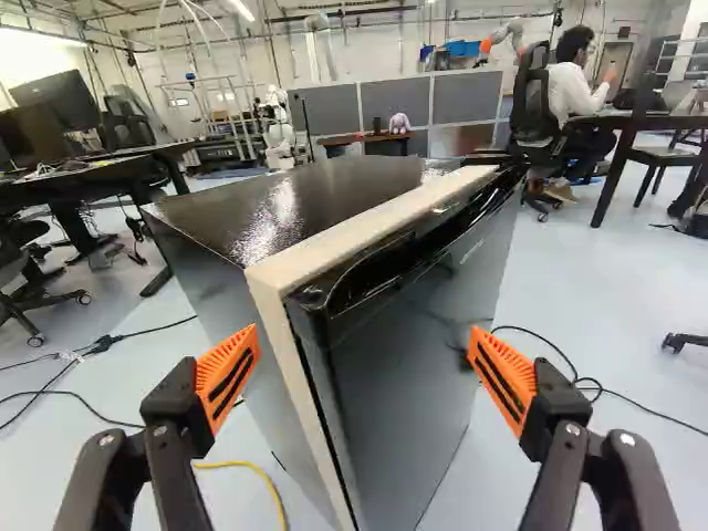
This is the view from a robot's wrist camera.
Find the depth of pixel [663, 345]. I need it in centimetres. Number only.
105.8
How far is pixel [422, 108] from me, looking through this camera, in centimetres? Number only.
315.6
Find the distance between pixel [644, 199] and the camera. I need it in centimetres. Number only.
241.5
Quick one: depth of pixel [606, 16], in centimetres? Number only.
547.2
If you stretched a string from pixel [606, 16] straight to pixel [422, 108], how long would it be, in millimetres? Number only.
6499
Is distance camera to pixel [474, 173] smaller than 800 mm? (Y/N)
Y.
